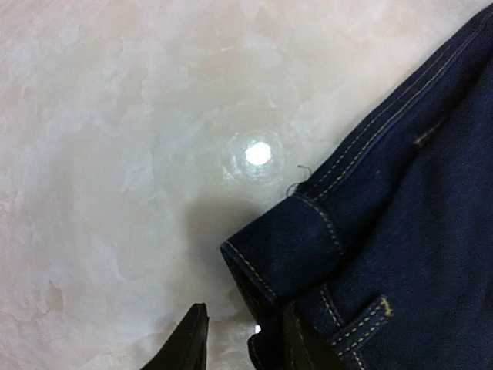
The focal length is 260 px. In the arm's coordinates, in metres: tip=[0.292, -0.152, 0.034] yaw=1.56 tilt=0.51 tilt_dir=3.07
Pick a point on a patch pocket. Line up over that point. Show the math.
Patch pocket: at (357, 333)
Going straight down, the gripper lands at: (243, 292)
Offset right in the image ≈ 0.044 m
Offset up in the image ≈ -0.009 m
Image right, in the arm's axes = (cos(yaw), sin(yaw)) = (cos(1.56), sin(1.56)) = (0.011, 1.000)
Image up, in the arm's axes = (-sin(yaw), cos(yaw)) = (-1.000, 0.011)
Move = offset right · image right + offset up · image up = 0.044 · (0.011, 1.000) + (-0.009) · (-1.000, 0.011) = (0.009, 0.044) m
Target = tip + move = (0.292, -0.152) + (0.009, 0.044) = (0.301, -0.108) m
Length of the move = √(0.009² + 0.044²) = 0.045 m
Lined up already (within 0.02 m)? 0.045 ≥ 0.02, so no
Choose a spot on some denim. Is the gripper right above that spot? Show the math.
Denim: at (377, 250)
Going straight down, the gripper lands at: (243, 292)
Offset right in the image ≈ 0.056 m
Offset up in the image ≈ 0.024 m
Image right, in the arm's axes = (cos(yaw), sin(yaw)) = (cos(1.56), sin(1.56)) = (0.011, 1.000)
Image up, in the arm's axes = (-sin(yaw), cos(yaw)) = (-1.000, 0.011)
Move = offset right · image right + offset up · image up = 0.056 · (0.011, 1.000) + 0.024 · (-1.000, 0.011) = (-0.023, 0.056) m
Target = tip + move = (0.292, -0.152) + (-0.023, 0.056) = (0.269, -0.096) m
Length of the move = √((-0.023)² + 0.056²) = 0.061 m
Lined up (within 0.02 m)? 0.061 ≥ 0.02, so no
